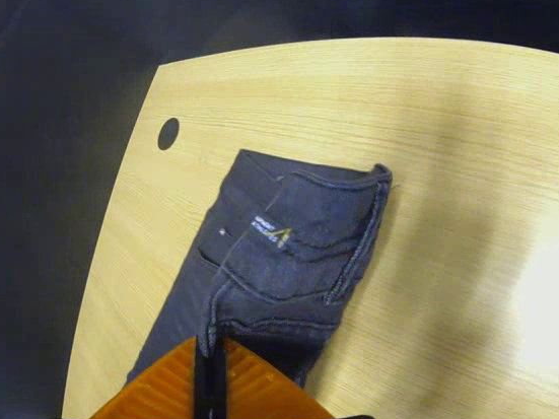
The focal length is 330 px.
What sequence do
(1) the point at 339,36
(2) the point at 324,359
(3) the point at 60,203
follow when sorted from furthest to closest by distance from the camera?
(1) the point at 339,36 → (3) the point at 60,203 → (2) the point at 324,359

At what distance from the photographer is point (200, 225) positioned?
37.3 centimetres

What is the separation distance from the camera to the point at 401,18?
1.988ft

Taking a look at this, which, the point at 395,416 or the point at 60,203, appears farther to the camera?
the point at 60,203

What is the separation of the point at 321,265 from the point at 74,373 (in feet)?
2.263

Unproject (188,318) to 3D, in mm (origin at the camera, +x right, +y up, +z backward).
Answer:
(-101, -145, -348)

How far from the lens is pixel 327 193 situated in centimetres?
26.5

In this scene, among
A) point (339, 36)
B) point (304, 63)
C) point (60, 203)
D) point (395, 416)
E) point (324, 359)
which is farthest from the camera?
point (339, 36)

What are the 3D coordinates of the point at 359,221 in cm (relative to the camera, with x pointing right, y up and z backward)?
(6.2, -1.0, -24.4)

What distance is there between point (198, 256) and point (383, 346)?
0.771ft

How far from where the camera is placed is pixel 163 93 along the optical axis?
1.752 ft

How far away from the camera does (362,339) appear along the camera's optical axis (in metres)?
0.228

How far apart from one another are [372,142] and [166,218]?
0.989 feet

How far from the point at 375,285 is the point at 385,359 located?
0.065m

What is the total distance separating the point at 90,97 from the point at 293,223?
0.465 m

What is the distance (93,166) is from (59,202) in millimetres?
101

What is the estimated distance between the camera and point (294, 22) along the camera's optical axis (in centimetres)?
60.3

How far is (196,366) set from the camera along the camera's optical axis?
4.32 inches

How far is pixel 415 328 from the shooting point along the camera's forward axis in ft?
0.675

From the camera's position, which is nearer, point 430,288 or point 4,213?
point 430,288

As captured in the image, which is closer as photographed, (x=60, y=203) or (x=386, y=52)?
(x=386, y=52)

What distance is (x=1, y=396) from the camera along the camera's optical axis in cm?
41.4

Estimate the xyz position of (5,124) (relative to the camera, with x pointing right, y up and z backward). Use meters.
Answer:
(-0.412, 0.154, -0.351)
